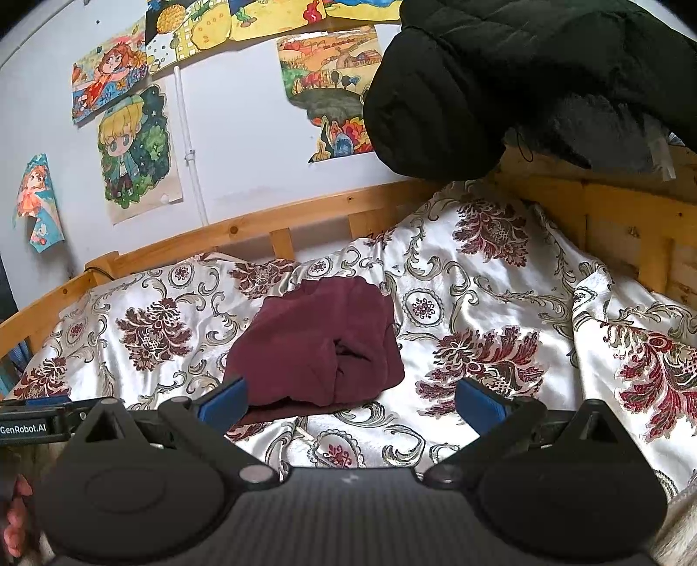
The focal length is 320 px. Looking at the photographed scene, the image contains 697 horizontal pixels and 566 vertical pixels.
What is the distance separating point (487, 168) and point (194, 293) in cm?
66.2

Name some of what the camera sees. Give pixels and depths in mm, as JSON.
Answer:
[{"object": "black padded coat", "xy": [501, 83], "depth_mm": 357}]

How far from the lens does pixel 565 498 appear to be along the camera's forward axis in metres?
0.043

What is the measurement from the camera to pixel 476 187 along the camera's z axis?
609 mm

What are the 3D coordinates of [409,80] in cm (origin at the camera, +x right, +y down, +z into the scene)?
(9.0, -35.1, 41.9)

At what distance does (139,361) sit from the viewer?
491 millimetres

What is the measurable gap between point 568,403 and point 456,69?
0.474 metres

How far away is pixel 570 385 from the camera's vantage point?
259 millimetres

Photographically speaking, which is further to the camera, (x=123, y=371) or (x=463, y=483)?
(x=123, y=371)

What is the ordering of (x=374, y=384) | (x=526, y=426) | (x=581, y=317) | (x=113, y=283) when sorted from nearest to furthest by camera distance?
1. (x=526, y=426)
2. (x=581, y=317)
3. (x=374, y=384)
4. (x=113, y=283)

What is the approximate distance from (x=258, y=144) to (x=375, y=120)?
1.248 ft

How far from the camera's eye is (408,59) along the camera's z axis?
0.409 m

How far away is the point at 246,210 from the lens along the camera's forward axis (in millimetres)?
794

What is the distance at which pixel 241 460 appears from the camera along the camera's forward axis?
0.061m

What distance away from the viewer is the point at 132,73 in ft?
1.921

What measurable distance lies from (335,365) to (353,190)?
0.505 m

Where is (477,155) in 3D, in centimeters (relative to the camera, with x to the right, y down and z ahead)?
(21.0, -24.6, 47.4)

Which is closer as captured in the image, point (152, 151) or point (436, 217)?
point (436, 217)
